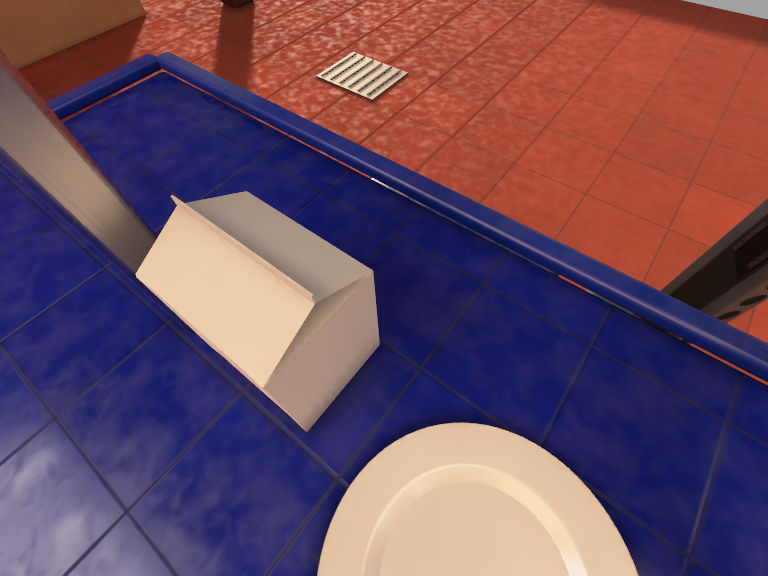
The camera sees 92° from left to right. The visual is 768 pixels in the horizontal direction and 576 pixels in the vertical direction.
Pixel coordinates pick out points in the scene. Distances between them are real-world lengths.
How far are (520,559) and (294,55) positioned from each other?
124.66 inches

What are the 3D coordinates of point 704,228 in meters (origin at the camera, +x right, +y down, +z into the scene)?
(1.517, -0.282, 1.741)

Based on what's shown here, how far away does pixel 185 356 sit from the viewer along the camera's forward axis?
1.599ft

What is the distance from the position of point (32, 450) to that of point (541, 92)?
2.811 m

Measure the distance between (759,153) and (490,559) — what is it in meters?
2.740

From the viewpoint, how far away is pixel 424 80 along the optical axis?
2.482 m

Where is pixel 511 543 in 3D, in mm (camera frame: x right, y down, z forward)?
(127, 255, 366)

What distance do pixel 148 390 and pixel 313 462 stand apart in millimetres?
233

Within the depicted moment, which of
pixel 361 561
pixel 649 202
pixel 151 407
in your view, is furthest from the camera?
pixel 649 202

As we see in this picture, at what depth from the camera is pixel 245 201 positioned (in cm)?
38.4

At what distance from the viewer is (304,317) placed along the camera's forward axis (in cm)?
28.5

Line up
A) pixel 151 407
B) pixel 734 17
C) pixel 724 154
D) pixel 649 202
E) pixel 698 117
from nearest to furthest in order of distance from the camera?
pixel 151 407 < pixel 649 202 < pixel 724 154 < pixel 698 117 < pixel 734 17

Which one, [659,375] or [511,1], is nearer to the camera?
[659,375]

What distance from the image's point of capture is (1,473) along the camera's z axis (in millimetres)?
417

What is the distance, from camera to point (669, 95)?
7.601ft

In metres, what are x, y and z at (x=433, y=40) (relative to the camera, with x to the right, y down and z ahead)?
(0.373, -1.863, 2.770)

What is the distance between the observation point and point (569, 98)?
2.328m

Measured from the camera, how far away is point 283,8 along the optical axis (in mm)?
3131

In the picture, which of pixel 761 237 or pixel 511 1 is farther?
pixel 511 1

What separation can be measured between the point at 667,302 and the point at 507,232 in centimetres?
22.2

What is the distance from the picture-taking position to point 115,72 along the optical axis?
0.821 metres

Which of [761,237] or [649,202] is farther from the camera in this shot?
[649,202]

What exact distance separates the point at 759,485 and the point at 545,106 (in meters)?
2.400
